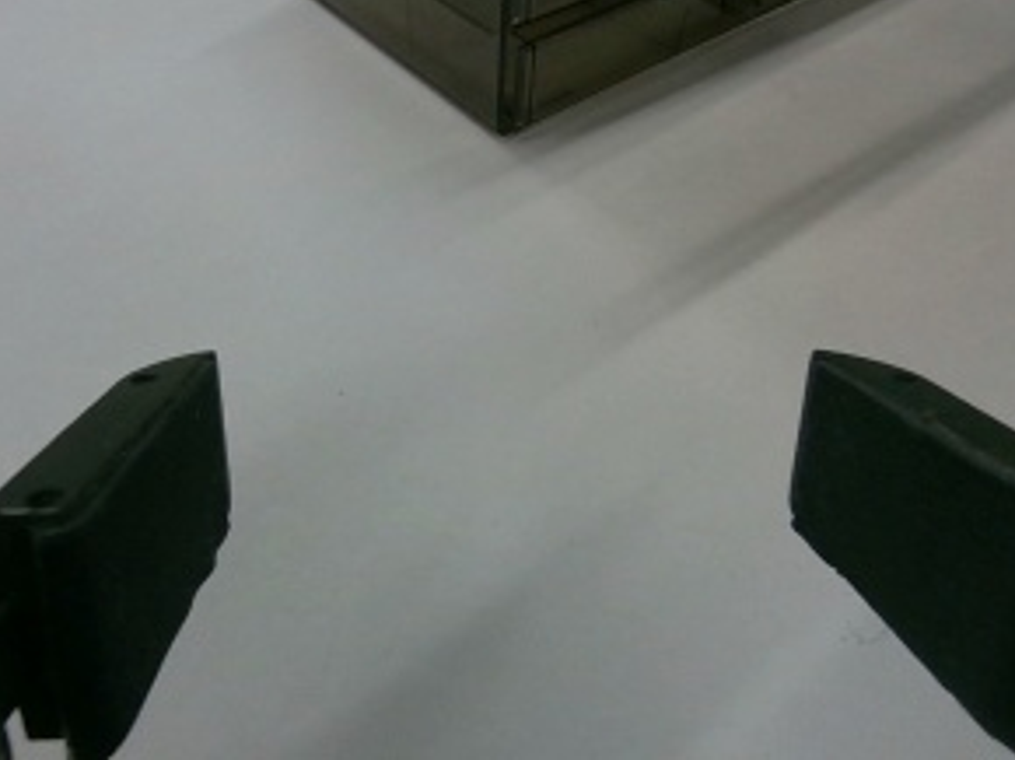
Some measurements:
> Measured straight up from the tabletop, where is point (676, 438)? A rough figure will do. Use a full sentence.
Relative to the tabletop, the height of point (676, 438) is 0 millimeters.
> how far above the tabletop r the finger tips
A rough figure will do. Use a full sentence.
To bring its tips level with the tabletop, the hand must descend 66 millimeters.
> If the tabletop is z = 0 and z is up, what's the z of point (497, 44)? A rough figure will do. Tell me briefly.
Measured up from the tabletop, point (497, 44) is at 31 millimeters.
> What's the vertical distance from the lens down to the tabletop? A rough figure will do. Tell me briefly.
The camera is 159 millimeters above the tabletop.
